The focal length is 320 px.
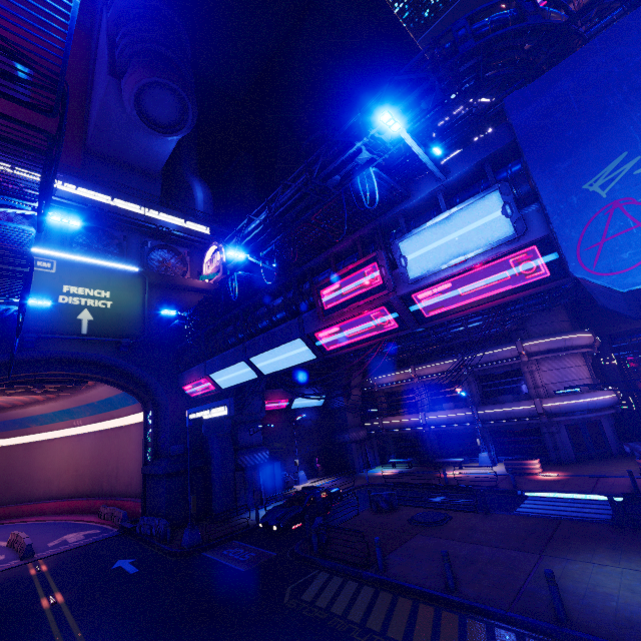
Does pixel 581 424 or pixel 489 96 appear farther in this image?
pixel 489 96

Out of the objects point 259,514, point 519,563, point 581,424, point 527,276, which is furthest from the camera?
point 581,424

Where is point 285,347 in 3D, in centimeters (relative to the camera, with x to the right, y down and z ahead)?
(-172, 132, 1596)

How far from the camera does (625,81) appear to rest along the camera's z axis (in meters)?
7.25

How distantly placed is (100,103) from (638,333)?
184 ft

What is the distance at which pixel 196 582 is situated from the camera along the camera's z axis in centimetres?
1352

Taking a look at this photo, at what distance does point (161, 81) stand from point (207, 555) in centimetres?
3369

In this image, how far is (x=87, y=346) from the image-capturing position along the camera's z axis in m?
21.6

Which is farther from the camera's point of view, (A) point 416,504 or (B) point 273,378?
(A) point 416,504

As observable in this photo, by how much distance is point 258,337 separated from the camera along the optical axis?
56.9ft

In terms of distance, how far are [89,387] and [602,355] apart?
154ft

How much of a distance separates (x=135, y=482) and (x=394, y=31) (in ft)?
264

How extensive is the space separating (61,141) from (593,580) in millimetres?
17453

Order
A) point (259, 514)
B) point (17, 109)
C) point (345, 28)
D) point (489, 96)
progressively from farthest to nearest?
point (345, 28) → point (489, 96) → point (17, 109) → point (259, 514)

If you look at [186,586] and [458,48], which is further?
[458,48]

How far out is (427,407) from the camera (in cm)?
3150

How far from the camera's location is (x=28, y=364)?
21188 mm

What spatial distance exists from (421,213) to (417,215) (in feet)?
0.52

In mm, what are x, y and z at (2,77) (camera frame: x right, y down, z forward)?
(-5841, -4461, 5887)

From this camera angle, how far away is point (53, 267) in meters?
21.0

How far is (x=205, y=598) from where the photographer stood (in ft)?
39.7

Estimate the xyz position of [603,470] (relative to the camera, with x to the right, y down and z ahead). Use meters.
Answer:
(18.03, 9.54, 20.42)

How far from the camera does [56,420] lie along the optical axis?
35.5m
